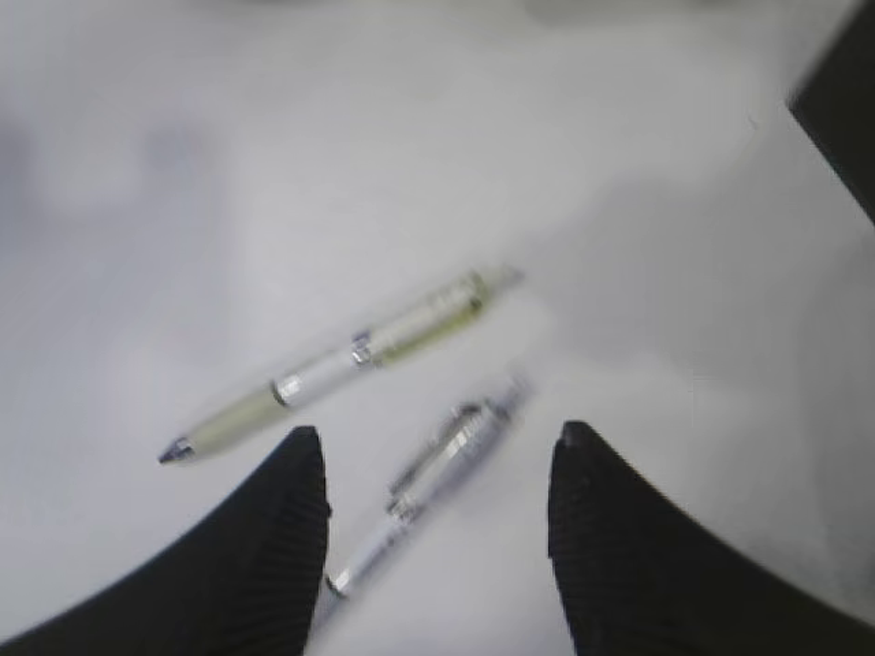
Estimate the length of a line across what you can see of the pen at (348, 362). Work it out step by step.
Physical size: about 15.3 cm
Opposite edges: (163, 462), (517, 272)
Apparent size = sqrt((517 - 163)^2 + (462 - 272)^2) = 402 px
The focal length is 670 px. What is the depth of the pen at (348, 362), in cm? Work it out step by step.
Distance = focal length * physical size / apparent size = 670 * 15.3 / 402 = 25.5 cm
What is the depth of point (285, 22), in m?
0.29
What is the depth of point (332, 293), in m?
0.26
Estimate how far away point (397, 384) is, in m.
0.25
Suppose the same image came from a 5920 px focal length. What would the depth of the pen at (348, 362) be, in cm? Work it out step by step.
Distance = focal length * physical size / apparent size = 5920 * 15.3 / 402 = 225.3 cm
